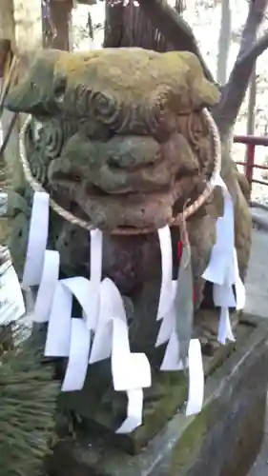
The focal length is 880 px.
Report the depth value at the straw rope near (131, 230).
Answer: 1.55 m.
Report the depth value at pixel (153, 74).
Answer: 1.48 m.
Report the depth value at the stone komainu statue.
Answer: 1.46 m.
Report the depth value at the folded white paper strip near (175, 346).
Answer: 1.66 m.
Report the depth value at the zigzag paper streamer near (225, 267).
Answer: 1.75 m.
